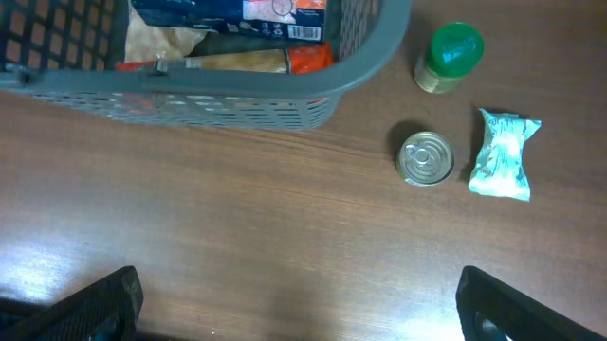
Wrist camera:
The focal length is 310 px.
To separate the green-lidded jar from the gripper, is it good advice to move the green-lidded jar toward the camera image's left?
no

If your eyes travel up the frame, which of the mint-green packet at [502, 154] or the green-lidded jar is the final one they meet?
the green-lidded jar

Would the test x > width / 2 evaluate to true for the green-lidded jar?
yes

